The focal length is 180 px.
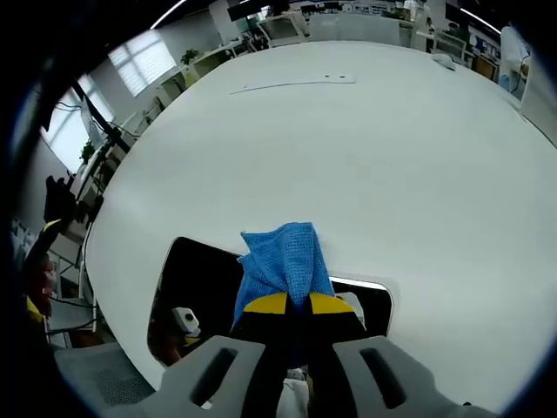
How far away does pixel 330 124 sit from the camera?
0.220 m

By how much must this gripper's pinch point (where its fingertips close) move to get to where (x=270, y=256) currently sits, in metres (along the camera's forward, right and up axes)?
(-0.009, -0.024, 0.026)

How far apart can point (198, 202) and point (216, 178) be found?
0.039 metres

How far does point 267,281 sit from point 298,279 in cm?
2.4

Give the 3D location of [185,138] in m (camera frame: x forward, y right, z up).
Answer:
(0.316, -0.215, 0.155)

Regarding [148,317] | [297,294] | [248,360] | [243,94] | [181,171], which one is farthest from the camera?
[243,94]

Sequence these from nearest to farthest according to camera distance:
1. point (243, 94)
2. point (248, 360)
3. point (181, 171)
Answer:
1. point (248, 360)
2. point (181, 171)
3. point (243, 94)

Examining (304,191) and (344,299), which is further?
(304,191)

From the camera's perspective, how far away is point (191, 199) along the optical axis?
21.4cm

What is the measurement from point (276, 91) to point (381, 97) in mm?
206

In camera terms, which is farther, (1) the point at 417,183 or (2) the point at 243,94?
(2) the point at 243,94

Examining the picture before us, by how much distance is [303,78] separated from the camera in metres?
0.325

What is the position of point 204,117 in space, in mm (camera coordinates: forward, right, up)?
(338, -187, 210)

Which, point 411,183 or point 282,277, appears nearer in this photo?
point 282,277

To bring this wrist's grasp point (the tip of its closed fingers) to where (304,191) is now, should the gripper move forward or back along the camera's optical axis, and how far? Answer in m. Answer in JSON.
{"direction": "forward", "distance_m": 0.051}

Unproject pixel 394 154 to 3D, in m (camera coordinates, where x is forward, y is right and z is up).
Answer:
(0.175, 0.119, 0.065)

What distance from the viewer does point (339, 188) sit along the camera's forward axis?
171 millimetres

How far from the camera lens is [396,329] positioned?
10.0cm

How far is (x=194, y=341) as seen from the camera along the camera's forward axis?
123 mm

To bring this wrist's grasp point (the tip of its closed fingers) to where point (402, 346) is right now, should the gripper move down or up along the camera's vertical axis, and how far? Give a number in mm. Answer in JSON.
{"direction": "down", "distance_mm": 47}

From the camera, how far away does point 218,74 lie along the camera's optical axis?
592mm

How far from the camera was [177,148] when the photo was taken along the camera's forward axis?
303mm

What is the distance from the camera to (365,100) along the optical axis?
23.8 cm

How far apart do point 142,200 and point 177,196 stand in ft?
0.370

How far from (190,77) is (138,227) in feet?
13.353

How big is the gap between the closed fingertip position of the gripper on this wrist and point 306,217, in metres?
0.063

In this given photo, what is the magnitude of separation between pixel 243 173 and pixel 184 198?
3.60 inches
